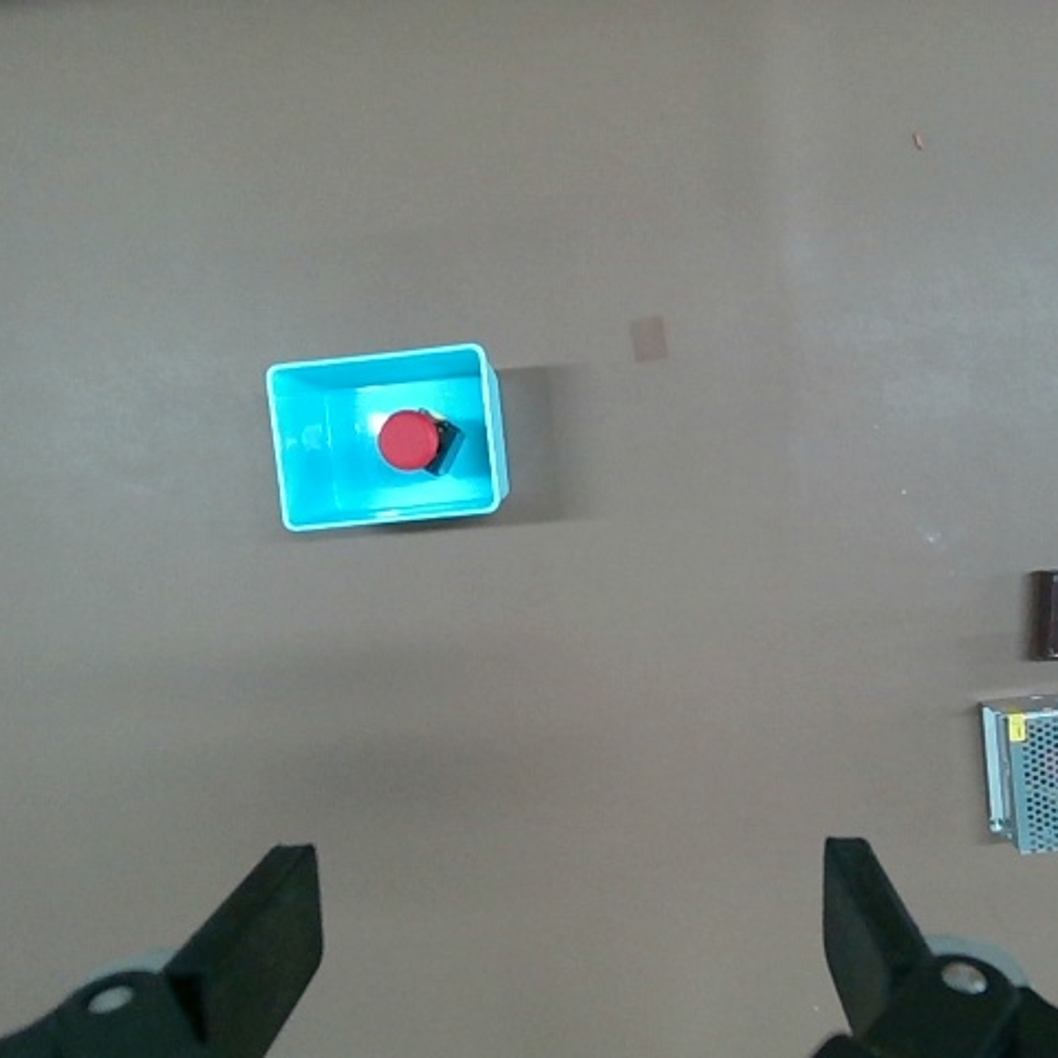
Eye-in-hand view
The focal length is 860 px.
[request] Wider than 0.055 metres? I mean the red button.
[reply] no
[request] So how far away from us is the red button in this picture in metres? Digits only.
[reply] 0.534
